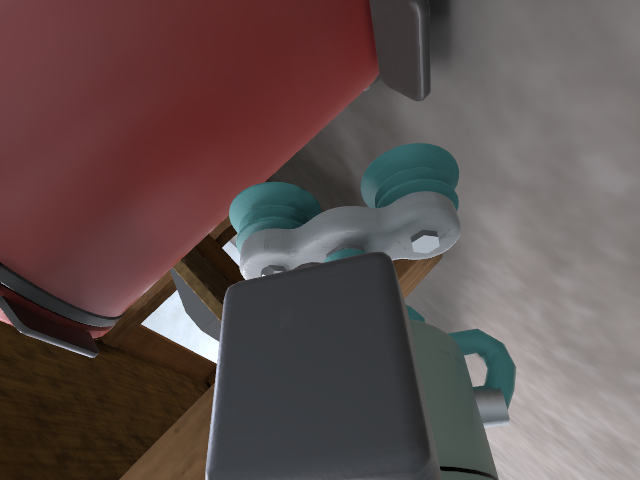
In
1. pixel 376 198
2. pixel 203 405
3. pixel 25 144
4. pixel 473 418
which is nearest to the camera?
pixel 473 418

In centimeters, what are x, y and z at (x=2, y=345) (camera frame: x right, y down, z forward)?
(-99.5, 33.1, 138.8)

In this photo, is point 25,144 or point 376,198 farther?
point 25,144

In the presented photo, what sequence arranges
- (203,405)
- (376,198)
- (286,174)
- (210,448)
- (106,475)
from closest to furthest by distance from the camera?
(210,448) → (376,198) → (203,405) → (286,174) → (106,475)

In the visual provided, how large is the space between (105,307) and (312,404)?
0.30 m

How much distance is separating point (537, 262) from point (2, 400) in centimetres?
134.2

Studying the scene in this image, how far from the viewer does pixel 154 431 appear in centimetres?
178.3

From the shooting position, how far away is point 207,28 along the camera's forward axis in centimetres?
27.6

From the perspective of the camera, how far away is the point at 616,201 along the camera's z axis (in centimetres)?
34.6

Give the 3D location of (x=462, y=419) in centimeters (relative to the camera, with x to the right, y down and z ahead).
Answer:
(2.8, 3.5, 8.6)

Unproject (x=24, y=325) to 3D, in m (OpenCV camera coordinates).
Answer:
(-0.169, 0.049, 0.253)

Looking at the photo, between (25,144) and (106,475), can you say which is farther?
(106,475)

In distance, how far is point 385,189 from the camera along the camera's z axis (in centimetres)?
13.9

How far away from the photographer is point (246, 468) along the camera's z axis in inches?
2.36

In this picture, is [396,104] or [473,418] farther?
[396,104]

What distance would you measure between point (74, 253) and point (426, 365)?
257 mm

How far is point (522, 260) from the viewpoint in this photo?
521 mm

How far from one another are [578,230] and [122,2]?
404 millimetres

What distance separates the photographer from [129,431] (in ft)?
5.29

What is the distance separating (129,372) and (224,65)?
2.11 metres

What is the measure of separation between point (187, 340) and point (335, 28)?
5.12 metres

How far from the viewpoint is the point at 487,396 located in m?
0.10

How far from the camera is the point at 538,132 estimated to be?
35.4cm
